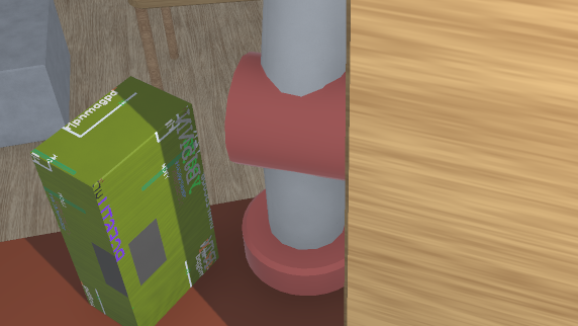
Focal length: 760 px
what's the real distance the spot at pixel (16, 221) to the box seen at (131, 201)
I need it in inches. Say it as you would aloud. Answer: fifty-nine inches
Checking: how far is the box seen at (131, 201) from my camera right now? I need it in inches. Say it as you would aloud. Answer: twenty-one inches
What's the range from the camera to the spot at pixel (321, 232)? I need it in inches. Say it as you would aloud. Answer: twenty-four inches
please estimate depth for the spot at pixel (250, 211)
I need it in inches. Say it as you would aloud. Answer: twenty-six inches
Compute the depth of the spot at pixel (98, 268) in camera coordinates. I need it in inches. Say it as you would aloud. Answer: twenty-two inches
